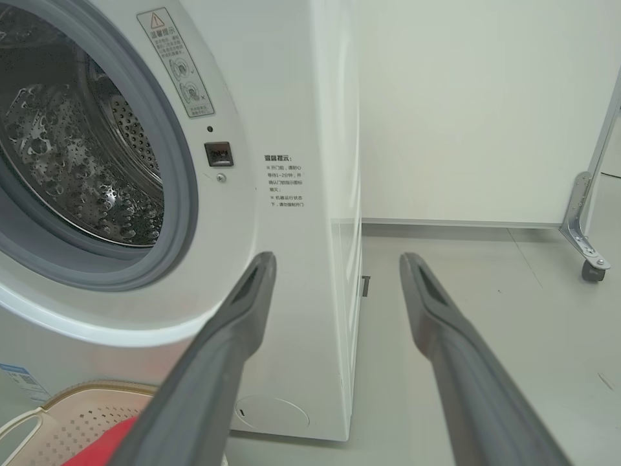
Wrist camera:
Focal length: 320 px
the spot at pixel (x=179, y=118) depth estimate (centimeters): 25.7
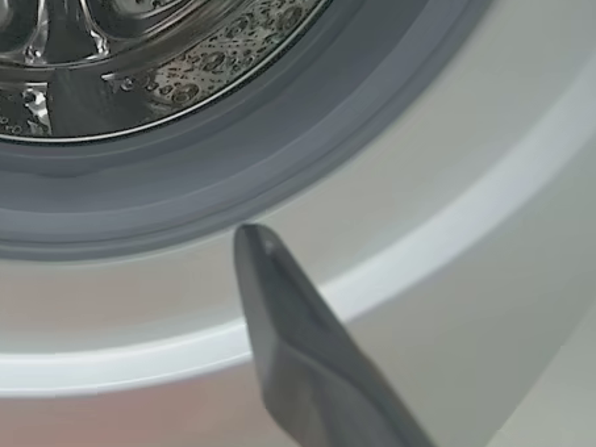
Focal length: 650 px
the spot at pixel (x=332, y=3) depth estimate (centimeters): 29.1
